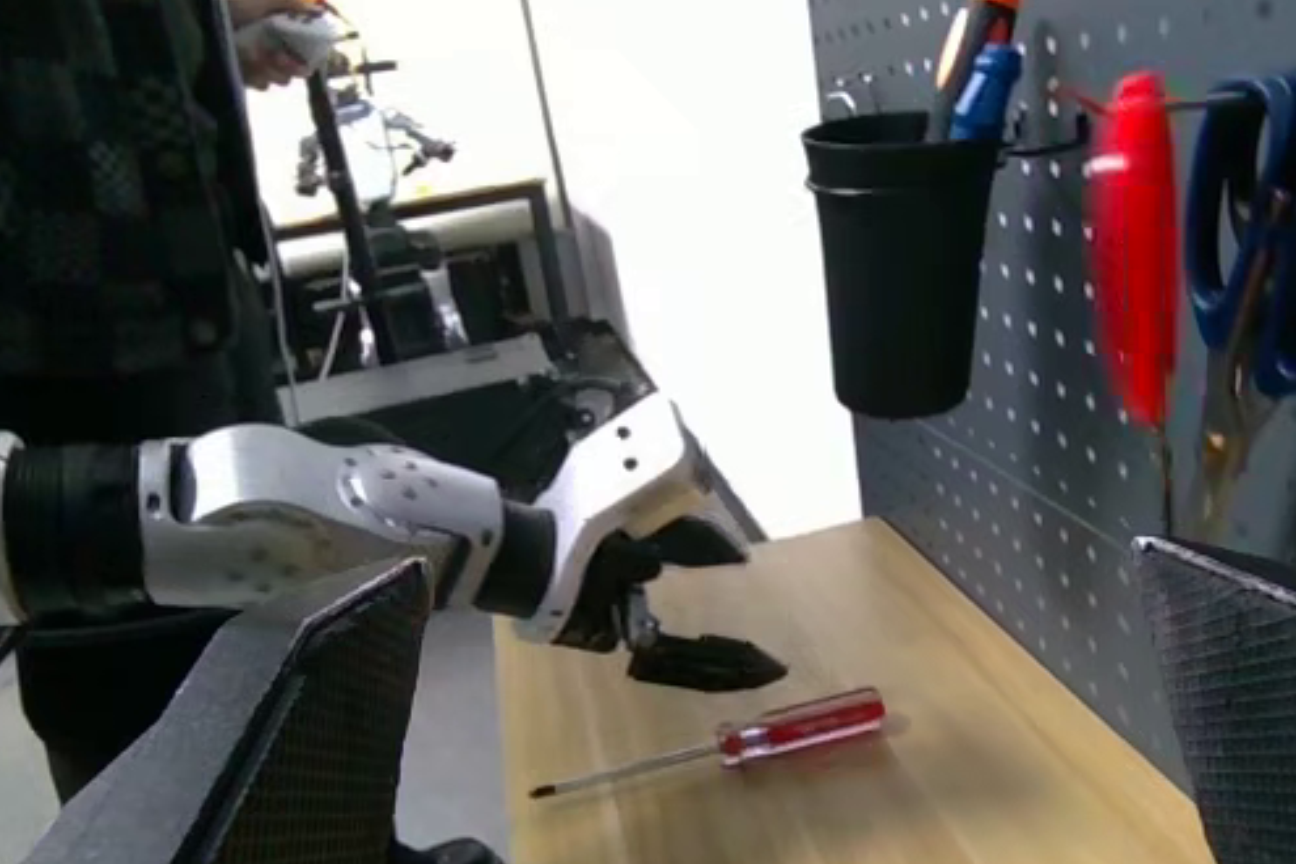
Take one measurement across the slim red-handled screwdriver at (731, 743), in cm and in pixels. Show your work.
Physical span ~ 18.9 cm
Edges: (532, 791), (883, 707)
Apparent span = sqrt((883 - 532)**2 + (791 - 707)**2) = 361 px
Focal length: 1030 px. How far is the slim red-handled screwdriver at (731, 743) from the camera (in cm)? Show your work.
Distance from the camera = focal length * physical span / apparent span = 1030 * 18.9 / 361 = 53.9 cm
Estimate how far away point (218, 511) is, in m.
0.350
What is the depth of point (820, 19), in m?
0.657
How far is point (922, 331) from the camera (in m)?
0.445
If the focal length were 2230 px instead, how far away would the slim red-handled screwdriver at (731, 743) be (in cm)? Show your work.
Distance from the camera = focal length * physical span / apparent span = 2230 * 18.9 / 361 = 116.8 cm
